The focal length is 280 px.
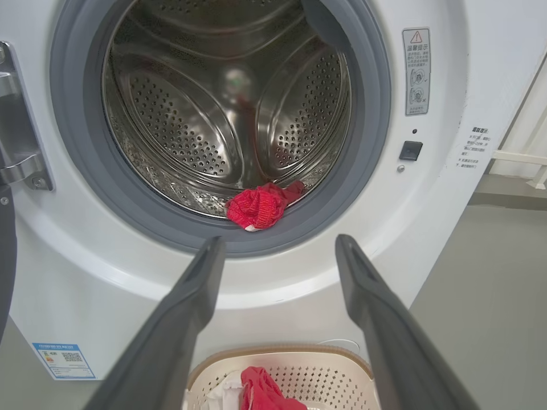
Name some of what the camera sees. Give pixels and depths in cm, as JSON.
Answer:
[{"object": "basket", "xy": [325, 364], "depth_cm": 45.2}, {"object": "red garment", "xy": [260, 208], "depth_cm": 39.4}]

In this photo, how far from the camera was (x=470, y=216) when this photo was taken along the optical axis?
48.44 inches

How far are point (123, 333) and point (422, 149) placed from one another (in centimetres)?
48.7

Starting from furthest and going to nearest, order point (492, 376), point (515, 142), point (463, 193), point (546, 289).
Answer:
point (515, 142), point (546, 289), point (492, 376), point (463, 193)

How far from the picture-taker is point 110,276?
355 mm

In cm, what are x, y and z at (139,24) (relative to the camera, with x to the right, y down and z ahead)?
(-25.7, -34.7, 54.1)

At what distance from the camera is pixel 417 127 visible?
307mm

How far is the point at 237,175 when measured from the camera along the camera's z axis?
2.329 ft

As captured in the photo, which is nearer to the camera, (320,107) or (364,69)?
(364,69)

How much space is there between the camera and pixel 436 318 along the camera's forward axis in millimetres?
703

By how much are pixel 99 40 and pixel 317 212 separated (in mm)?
284

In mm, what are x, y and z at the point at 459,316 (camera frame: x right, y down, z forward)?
(512, 307, 719)

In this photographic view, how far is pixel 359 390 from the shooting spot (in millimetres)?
428

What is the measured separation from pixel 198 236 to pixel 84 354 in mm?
295

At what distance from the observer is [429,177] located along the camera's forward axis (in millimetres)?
331

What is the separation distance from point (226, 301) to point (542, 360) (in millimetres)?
799

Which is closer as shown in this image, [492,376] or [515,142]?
[492,376]

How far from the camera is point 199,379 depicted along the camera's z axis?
39.1 cm
